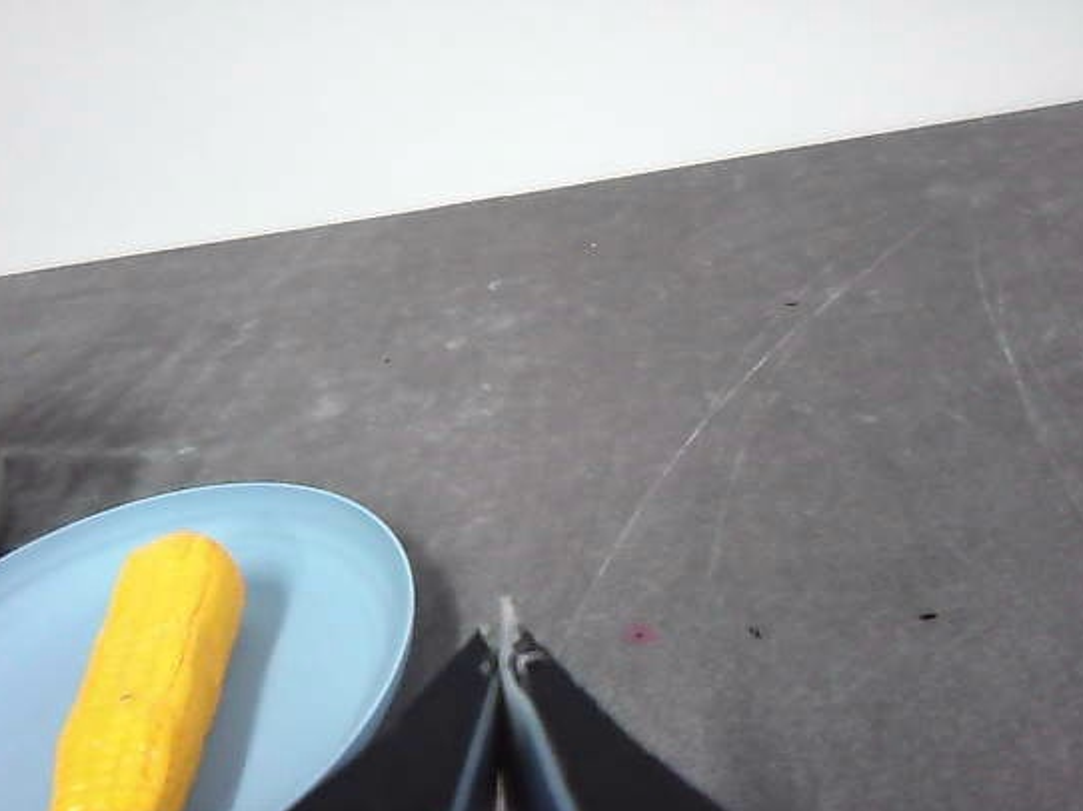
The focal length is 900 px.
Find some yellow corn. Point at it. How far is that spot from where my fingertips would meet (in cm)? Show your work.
Where the fingertips would meet: at (502, 650), depth ~ 13.4 cm
Yellow corn: at (130, 748), depth ~ 24.7 cm
Ahead = object depth - fingertip depth = 24.7 - 13.4 = 11.3 cm
Right of the fingertips ~ -10.2 cm
Down from the fingertips ~ 4.8 cm
Distance = sqrt(ahead**2 + right**2 + down**2) = sqrt(11.3**2 + (-10.2)**2 + 4.8**2) = 16.0 cm
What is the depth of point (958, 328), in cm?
42.6
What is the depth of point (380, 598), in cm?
32.4
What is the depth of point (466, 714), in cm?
10.0
